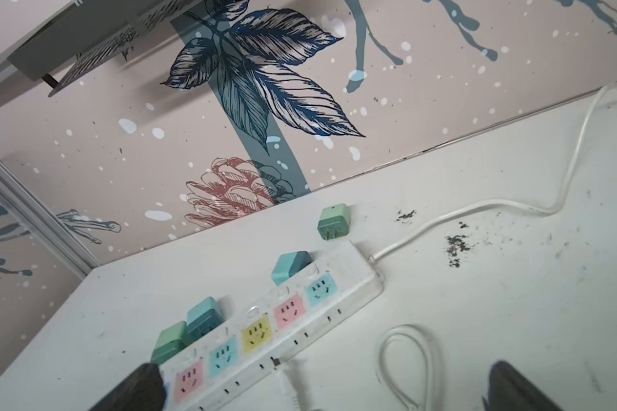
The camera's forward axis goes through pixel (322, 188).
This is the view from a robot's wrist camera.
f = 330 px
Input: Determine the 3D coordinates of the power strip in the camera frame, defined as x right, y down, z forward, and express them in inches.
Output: -4.6, 7.1, 13.9
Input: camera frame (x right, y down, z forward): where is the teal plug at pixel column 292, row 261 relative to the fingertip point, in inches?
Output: -1.7, 1.6, 13.8
